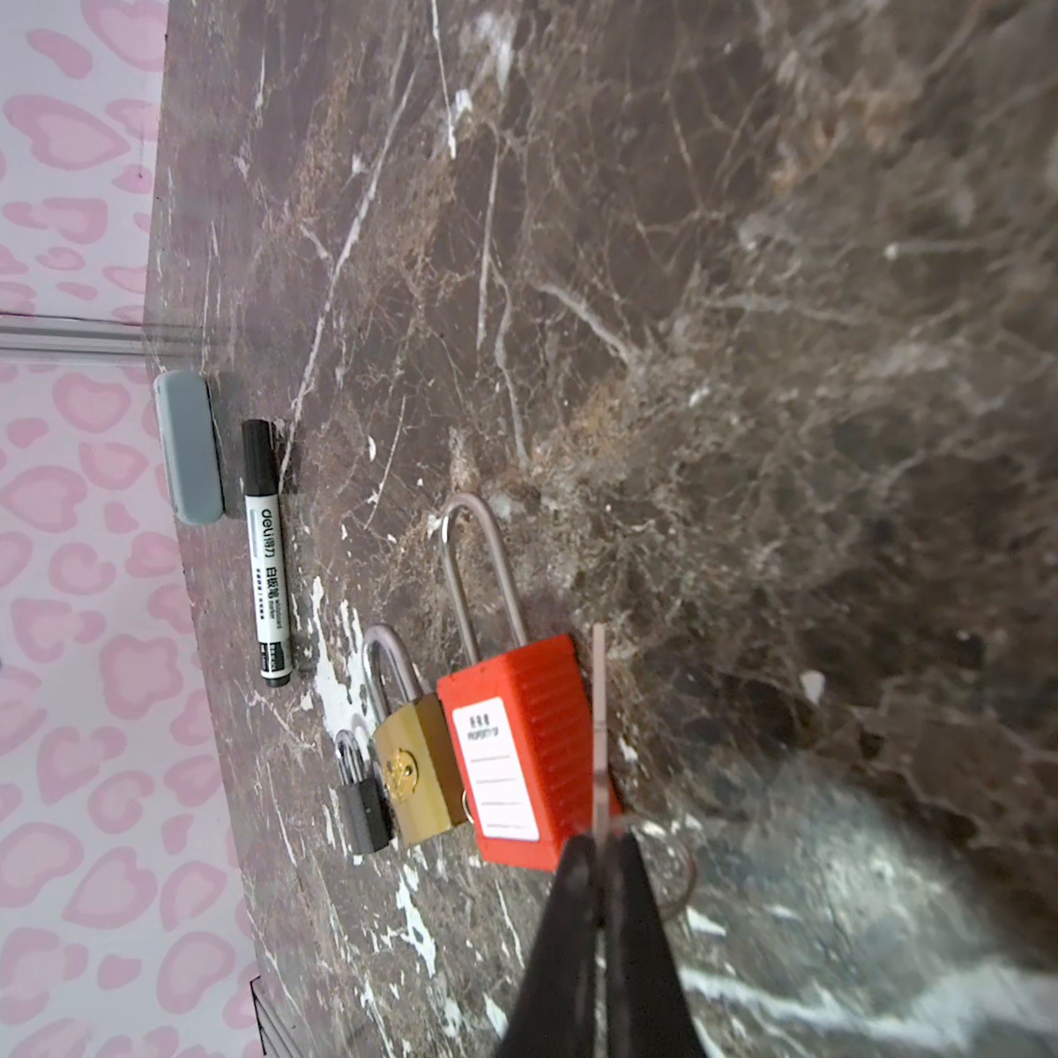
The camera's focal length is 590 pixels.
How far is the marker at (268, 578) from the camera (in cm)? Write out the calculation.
True span ≈ 14.3 cm
Opposite edges: (254, 419), (279, 686)
Span in pixels = sqrt((279 - 254)^2 + (686 - 419)^2) = 268 px
Depth = focal length * true span / span in pixels = 590 * 14.3 / 268 = 31.5 cm
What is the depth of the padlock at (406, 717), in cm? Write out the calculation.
True span ≈ 7.3 cm
Opposite edges: (382, 624), (437, 834)
Span in pixels = sqrt((437 - 382)^2 + (834 - 624)^2) = 217 px
Depth = focal length * true span / span in pixels = 590 * 7.3 / 217 = 19.8 cm
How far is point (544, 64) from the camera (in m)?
0.13
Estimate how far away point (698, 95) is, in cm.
10.0
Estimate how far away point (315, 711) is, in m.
0.33
